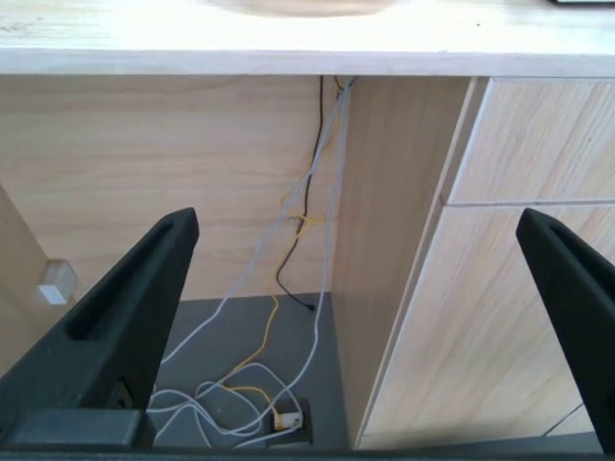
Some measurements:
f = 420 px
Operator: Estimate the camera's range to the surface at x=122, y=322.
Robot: 0.088 meters
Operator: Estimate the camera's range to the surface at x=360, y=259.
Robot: 0.778 meters
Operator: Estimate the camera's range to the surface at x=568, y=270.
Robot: 0.103 meters
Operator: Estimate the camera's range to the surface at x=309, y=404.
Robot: 1.059 meters
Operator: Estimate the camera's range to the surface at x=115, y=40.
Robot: 0.287 meters
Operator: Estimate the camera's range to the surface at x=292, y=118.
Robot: 0.858 meters
